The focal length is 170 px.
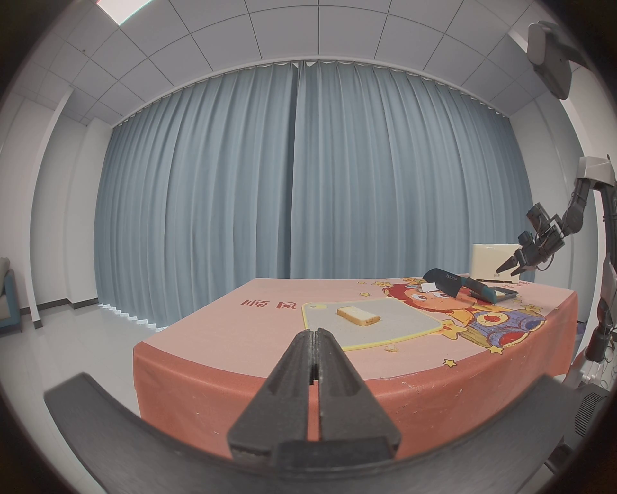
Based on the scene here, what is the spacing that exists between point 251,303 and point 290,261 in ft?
2.558

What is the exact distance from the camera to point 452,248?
1.186 m

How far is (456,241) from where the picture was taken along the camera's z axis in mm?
1182

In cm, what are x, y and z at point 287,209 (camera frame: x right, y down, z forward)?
(-15.5, -27.8, 121.8)

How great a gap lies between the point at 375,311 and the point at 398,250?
100.1 cm

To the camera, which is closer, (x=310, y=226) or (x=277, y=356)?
(x=277, y=356)

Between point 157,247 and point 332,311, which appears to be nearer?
point 332,311

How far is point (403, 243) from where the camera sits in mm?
1199

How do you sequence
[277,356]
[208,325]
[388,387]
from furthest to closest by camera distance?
[208,325]
[277,356]
[388,387]

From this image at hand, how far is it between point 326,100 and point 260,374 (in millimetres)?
1818

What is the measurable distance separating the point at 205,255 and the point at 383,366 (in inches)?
57.72

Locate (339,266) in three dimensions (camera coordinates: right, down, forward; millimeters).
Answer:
(235, 143, 1239)

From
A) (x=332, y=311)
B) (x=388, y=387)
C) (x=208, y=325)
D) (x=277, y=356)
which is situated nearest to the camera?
(x=388, y=387)

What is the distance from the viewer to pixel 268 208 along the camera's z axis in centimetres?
122.0

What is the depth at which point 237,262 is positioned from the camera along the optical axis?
4.137 ft

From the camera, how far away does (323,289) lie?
0.561 m

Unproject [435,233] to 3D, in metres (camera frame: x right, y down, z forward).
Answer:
(1.074, -0.116, 1.196)

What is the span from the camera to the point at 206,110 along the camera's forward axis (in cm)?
124.7

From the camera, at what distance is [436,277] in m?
0.465

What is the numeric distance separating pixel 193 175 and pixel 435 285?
182.2 cm

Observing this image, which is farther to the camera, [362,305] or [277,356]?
[362,305]

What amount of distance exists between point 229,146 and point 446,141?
203.1 centimetres

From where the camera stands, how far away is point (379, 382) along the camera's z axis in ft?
0.481
